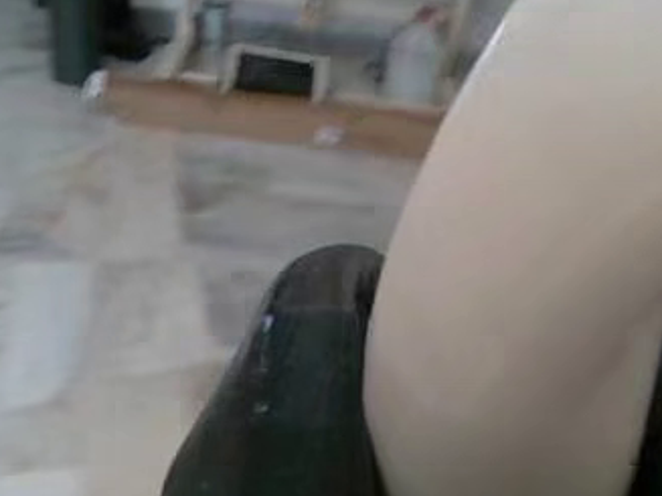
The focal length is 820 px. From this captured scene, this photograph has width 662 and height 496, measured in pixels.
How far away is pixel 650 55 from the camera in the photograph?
0.262 feet

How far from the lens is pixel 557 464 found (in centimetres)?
6.1

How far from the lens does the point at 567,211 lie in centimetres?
8.3

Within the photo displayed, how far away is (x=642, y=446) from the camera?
2.60 inches

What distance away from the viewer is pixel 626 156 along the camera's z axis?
0.08 meters

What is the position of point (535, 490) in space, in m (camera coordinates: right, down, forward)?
(0.016, 0.019, 0.061)

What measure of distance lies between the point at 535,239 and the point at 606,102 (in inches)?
0.61

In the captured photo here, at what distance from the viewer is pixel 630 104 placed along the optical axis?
0.264ft

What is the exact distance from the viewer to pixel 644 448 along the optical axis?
6.6cm

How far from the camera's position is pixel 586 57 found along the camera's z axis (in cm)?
8.4

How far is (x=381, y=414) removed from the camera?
0.214 feet

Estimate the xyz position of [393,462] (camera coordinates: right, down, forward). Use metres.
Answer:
(0.005, 0.017, 0.064)

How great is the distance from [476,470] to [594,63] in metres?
0.04

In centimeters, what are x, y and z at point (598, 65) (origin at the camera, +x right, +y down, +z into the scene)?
(2.7, -1.8, 8.3)
